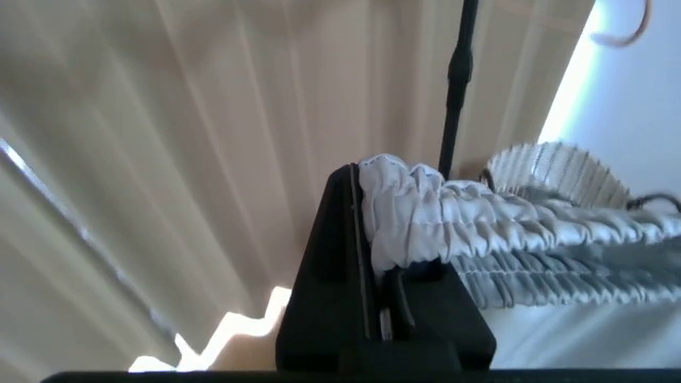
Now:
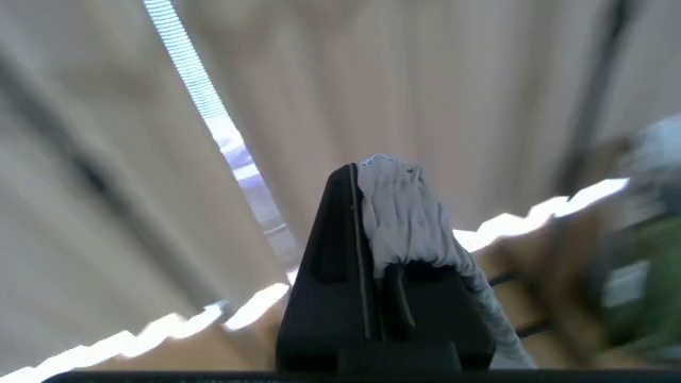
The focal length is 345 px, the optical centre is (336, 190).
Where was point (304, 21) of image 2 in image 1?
[153, 53]
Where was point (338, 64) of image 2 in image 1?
[202, 100]
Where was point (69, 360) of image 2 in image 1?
out of view
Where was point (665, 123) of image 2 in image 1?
[510, 153]
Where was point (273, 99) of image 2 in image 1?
[122, 141]
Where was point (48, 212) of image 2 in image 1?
out of view
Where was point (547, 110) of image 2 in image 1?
[419, 140]
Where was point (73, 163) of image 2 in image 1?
out of view
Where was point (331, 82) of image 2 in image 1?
[195, 120]
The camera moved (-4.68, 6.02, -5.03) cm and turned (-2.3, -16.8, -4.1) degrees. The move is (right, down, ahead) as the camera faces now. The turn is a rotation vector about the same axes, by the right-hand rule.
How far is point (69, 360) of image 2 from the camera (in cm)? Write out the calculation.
In image 1: out of view, so can't triangulate
Depth: about 117.5 cm
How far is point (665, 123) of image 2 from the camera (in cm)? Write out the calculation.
In image 1: (510, 153)
Lens distortion: too large to triangulate
Depth: about 73.7 cm
